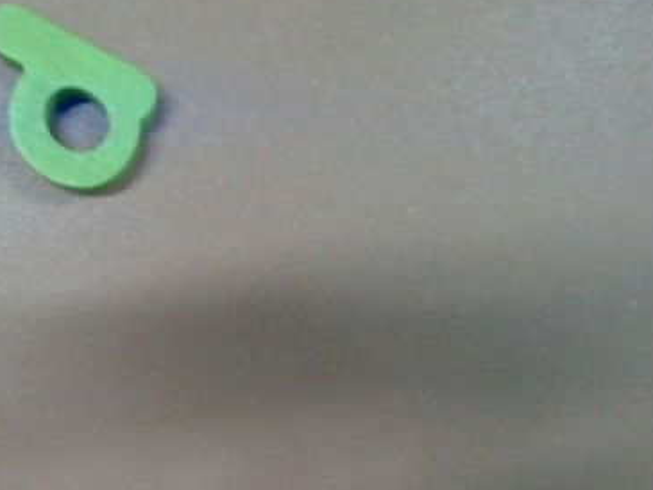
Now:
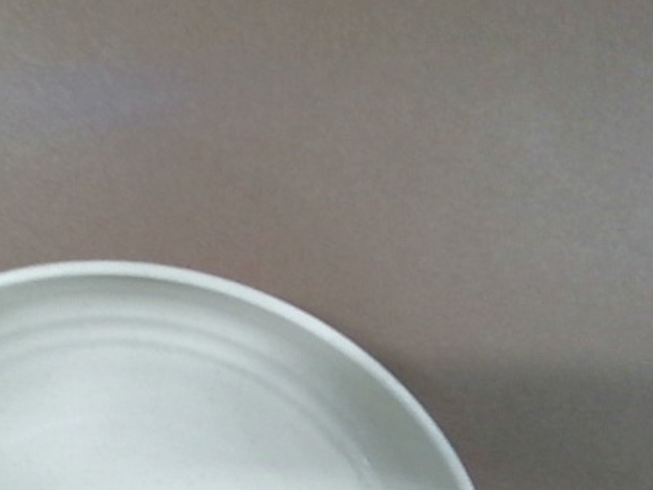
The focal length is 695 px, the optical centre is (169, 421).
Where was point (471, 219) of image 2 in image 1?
out of view
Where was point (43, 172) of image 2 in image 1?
out of view
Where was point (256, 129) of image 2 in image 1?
out of view
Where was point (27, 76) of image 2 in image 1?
out of view
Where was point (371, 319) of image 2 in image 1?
out of view
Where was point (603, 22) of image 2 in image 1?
out of view
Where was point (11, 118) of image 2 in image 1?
out of view
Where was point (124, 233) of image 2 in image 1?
out of view
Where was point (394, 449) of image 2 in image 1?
out of view
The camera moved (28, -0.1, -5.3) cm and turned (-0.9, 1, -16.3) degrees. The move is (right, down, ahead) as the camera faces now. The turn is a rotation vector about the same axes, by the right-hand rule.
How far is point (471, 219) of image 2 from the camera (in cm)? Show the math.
Same point in image 1: out of view, so can't triangulate
Depth by eye ≈ 17.3 cm
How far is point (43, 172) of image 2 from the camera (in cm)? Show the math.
Same point in image 1: out of view, so can't triangulate
Depth by eye ≈ 17.5 cm
